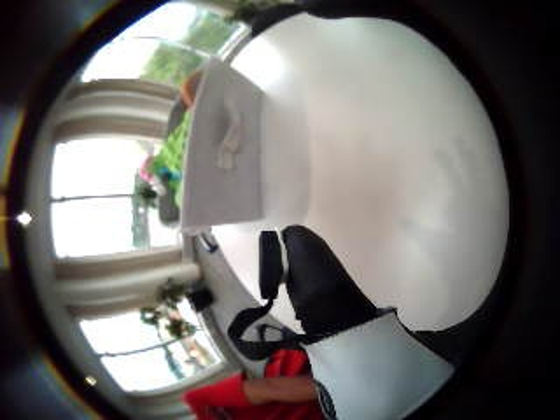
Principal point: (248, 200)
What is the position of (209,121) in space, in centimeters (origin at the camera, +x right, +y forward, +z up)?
(-5.9, 18.1, 12.0)

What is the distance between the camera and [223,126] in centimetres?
20.0

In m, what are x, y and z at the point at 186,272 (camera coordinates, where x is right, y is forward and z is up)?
(-1.112, 2.122, -1.278)

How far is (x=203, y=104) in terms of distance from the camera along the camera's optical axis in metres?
0.172

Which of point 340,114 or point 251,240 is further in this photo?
point 251,240

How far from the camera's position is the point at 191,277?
213.9 cm

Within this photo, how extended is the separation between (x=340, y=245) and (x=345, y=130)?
16.9cm

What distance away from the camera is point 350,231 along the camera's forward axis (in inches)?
6.16

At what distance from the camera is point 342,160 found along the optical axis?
0.166m

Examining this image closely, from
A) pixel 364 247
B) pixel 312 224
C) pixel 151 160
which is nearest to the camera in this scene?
pixel 364 247

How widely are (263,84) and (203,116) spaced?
21.8 centimetres

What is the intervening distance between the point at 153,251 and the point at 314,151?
2.862 metres

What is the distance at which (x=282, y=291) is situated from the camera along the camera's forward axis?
228mm

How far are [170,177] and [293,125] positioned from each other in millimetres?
295

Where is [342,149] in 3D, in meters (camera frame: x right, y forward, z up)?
(0.135, 0.165, 0.075)

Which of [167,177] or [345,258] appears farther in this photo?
[167,177]

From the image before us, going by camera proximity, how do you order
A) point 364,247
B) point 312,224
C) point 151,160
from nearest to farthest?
point 364,247
point 312,224
point 151,160

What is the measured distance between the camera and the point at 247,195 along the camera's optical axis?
0.793 feet

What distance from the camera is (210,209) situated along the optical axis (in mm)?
188

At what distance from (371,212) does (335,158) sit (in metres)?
0.092

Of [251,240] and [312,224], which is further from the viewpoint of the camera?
[251,240]

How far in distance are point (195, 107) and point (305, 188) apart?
0.684 ft

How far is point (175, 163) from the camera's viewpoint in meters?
0.222
